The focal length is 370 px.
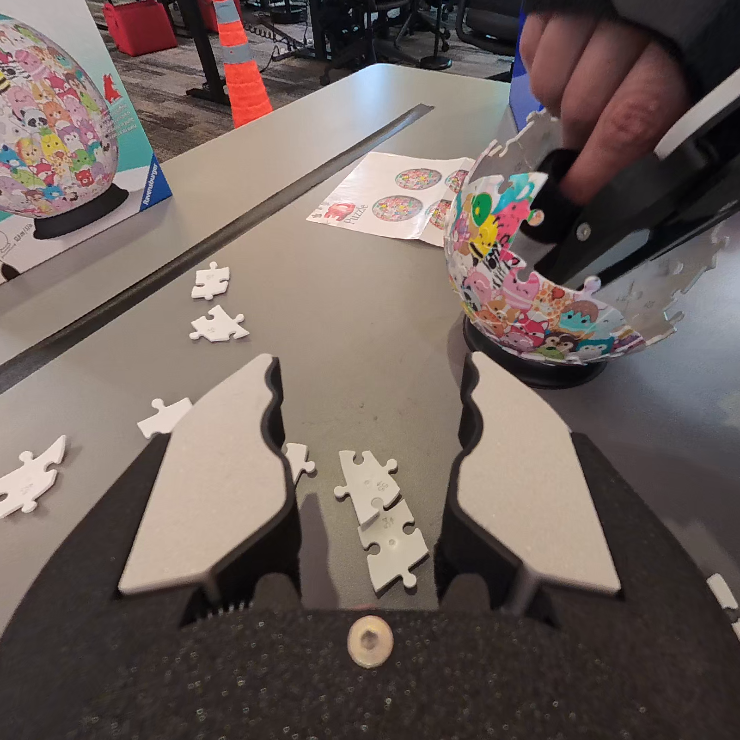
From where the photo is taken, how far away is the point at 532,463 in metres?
0.08

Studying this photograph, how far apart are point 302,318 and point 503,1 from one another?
2.26 metres

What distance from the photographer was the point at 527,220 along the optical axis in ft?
0.49

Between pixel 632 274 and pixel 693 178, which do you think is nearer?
pixel 693 178

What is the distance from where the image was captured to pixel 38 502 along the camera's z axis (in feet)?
0.60

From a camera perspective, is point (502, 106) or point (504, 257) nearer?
point (504, 257)

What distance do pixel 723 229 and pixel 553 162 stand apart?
0.27 m

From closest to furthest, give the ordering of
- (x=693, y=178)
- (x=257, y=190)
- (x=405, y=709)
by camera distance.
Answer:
(x=405, y=709) < (x=693, y=178) < (x=257, y=190)

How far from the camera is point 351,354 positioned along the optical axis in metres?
0.24

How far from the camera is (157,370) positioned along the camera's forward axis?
0.23m

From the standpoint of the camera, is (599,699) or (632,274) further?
(632,274)

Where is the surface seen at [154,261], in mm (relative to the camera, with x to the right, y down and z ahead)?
(-174, -86, 307)

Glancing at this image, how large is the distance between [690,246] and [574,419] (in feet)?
0.33

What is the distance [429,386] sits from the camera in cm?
21.9

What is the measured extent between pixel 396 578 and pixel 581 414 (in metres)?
0.13

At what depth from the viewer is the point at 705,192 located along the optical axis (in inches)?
4.46

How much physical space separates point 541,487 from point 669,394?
0.19m

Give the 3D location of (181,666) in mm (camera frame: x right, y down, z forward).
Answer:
(-24, 37, 46)

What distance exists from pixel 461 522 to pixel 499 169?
7.84 inches

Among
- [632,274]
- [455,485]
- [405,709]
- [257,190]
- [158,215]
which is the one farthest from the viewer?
[257,190]

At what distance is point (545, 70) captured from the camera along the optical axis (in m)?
0.14

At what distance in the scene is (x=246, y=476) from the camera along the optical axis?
7.7cm

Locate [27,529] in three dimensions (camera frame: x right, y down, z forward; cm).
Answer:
(-16.2, 7.6, 17.6)
